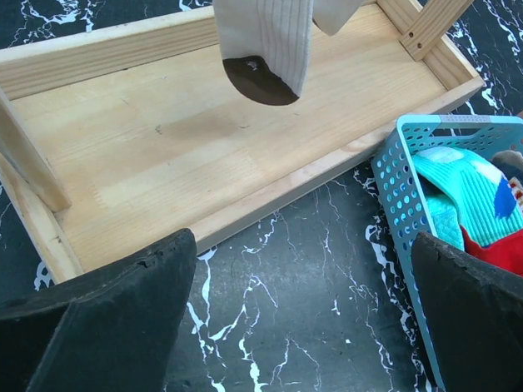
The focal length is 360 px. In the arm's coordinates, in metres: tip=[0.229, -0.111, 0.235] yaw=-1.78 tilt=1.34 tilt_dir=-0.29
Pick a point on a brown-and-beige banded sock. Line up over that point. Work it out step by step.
Brown-and-beige banded sock: pixel (264, 19)
Going straight down, the gripper lands at: (227, 311)
Offset right in the picture: about -0.019 m (measured in the arm's xy plane; from this camera angle, the point appears right of the landing spot)
Offset up in the picture: about 0.157 m
Picture right, in the arm's axes = (cos(yaw), sin(yaw)) = (cos(-1.78), sin(-1.78)) = (-0.208, -0.978)
Picture up, in the arm's axes = (-sin(yaw), cos(yaw)) = (0.978, -0.208)
Move = offset right * picture right + offset up * picture up = -0.019 * (-0.208, -0.978) + 0.157 * (0.978, -0.208) = (0.157, -0.014) m
Goal = tip + move = (0.229, -0.111) + (0.157, -0.014) = (0.386, -0.125) m
Length of the move = sqrt(0.157^2 + (-0.014)^2) = 0.158 m
Lined up already (within 0.02 m)? 0.158 >= 0.02, so no
